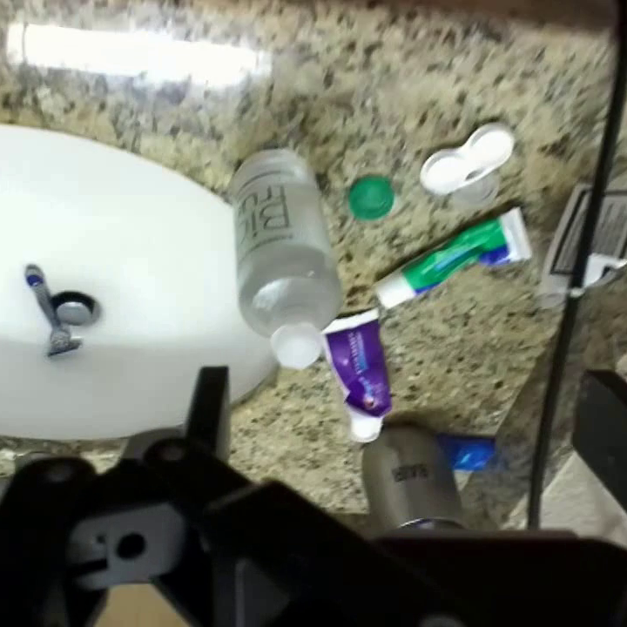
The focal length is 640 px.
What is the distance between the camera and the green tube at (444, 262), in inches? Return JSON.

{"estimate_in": 18.4}

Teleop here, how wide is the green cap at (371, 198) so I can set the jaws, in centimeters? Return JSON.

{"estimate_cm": 3.4}

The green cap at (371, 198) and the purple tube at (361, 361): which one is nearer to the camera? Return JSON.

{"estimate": "green cap"}

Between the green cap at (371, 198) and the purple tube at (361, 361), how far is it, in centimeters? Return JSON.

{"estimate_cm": 14.5}

